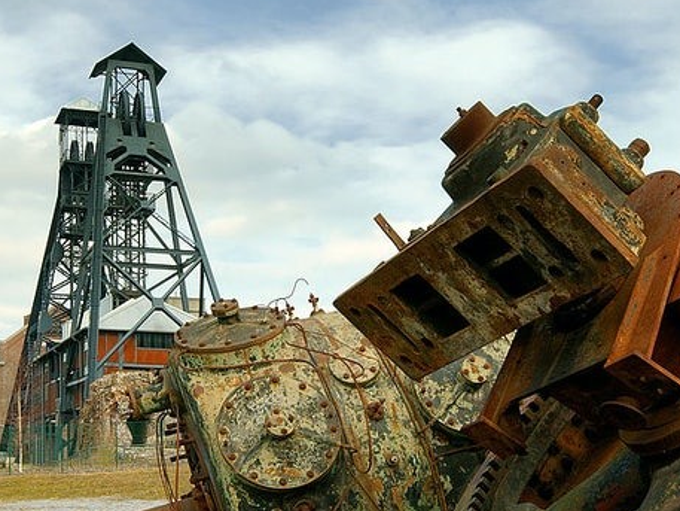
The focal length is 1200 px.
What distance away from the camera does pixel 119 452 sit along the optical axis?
161 ft

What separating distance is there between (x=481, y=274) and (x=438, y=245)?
0.20 metres

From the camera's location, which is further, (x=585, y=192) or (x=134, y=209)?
(x=134, y=209)

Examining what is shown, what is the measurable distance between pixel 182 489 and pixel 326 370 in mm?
17625

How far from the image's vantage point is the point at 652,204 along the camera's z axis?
4408 mm

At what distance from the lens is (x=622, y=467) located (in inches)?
190

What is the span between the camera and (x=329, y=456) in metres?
7.31

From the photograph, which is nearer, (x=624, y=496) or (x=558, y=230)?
(x=558, y=230)

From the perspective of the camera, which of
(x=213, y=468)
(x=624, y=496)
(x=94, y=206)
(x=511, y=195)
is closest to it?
(x=511, y=195)

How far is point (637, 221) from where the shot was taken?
414 cm

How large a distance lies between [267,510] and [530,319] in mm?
3453

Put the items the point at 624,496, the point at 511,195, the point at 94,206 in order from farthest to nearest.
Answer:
the point at 94,206 > the point at 624,496 > the point at 511,195

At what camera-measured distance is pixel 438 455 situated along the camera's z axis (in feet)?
24.7

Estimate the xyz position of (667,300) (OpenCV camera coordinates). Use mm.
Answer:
(1126, 154, 4065)

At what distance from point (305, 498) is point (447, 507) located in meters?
0.88

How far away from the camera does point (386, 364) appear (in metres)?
7.83

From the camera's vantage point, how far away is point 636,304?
4074mm

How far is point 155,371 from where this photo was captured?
8.68m

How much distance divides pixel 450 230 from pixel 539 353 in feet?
2.63

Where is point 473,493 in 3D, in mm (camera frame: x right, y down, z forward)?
(667, 1182, 5926)

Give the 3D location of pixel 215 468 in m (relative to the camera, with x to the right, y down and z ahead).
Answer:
(-0.76, 1.31, 7.42)

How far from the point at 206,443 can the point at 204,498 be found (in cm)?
37

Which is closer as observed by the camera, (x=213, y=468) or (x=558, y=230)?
(x=558, y=230)
